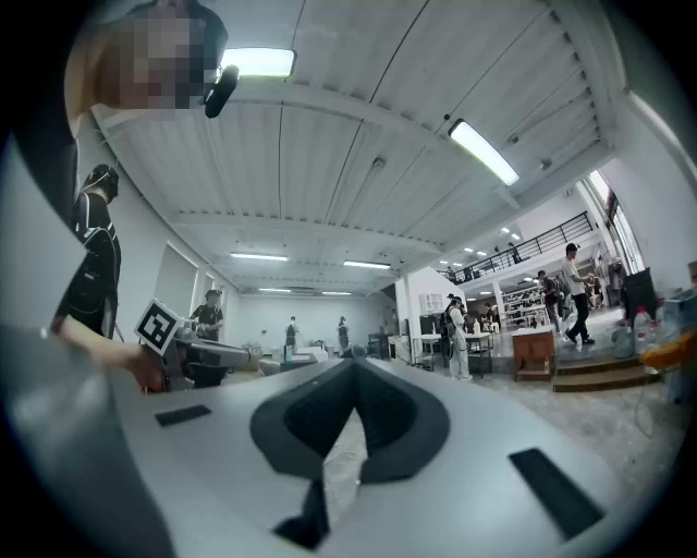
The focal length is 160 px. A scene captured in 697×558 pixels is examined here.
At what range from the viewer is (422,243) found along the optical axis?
3488mm

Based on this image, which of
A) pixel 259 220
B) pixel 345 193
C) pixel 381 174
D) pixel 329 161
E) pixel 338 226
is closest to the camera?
pixel 329 161

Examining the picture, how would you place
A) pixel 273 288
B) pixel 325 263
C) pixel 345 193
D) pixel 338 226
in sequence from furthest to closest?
pixel 273 288, pixel 325 263, pixel 338 226, pixel 345 193

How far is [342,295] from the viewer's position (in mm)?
5749

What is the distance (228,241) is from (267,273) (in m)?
1.988

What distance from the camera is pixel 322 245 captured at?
3.581 metres

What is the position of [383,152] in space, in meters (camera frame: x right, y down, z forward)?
(0.335, -1.372, 1.543)

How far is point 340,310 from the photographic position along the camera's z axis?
565.3 cm

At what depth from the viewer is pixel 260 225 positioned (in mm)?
2434

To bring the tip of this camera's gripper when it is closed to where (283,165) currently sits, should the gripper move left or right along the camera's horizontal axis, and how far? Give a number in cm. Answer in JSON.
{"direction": "left", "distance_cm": 80.8}

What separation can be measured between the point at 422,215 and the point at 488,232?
148.5 cm

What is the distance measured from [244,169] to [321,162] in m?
0.956

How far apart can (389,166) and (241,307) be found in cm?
583.1

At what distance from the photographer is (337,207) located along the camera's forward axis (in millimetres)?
2411

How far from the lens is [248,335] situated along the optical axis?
15.647 ft

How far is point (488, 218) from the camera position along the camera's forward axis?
8.400 feet

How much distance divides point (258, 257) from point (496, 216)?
472.3 centimetres

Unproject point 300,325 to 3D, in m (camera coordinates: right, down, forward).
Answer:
(-1.811, 1.661, 5.285)

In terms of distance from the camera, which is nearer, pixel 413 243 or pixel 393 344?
pixel 413 243

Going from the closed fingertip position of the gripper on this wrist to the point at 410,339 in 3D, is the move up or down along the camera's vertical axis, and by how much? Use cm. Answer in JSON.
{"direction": "down", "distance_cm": 184.9}

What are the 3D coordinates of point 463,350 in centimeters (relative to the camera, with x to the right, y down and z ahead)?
(185.9, 125.4, 233.8)

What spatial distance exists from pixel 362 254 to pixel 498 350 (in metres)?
3.897

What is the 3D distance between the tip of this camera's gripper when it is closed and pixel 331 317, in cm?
567.1

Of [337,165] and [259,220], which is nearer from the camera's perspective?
[337,165]

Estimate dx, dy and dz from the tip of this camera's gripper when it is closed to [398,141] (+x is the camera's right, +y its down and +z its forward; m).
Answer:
(0.474, -1.473, 1.299)

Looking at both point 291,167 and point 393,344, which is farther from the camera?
point 393,344

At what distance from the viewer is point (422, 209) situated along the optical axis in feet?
8.244
